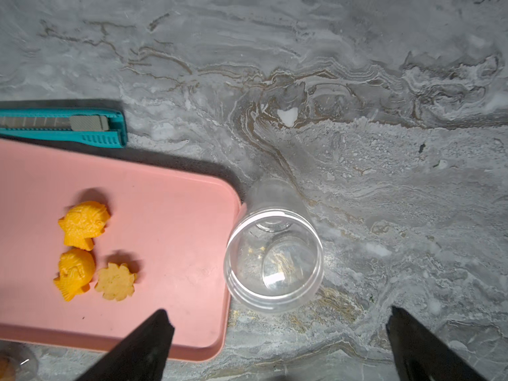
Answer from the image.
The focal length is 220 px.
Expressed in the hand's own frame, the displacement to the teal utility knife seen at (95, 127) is 7.1 inches left, 1.9 inches up and 6.0 inches forward.
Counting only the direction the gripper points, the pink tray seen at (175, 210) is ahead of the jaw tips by 5.9 inches.
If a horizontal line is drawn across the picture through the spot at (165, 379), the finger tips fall above it.
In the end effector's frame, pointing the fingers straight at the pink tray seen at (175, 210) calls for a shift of 4.7 inches left and 1.4 inches down.
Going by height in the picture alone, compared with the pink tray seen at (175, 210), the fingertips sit lower.
